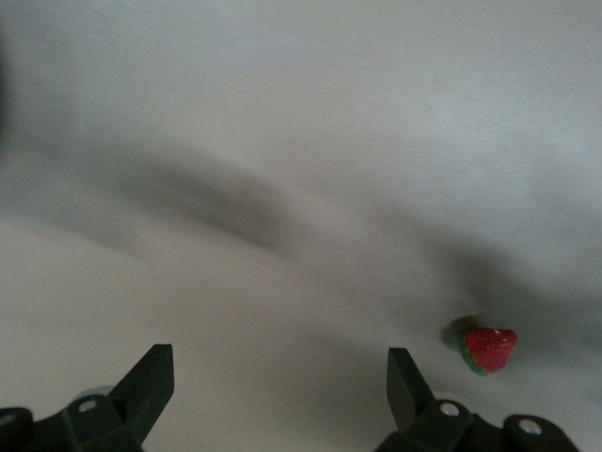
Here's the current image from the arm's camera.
Q: Figure out the distance from the fingertips to the small red strawberry. I need it in millimeters.
A: 154
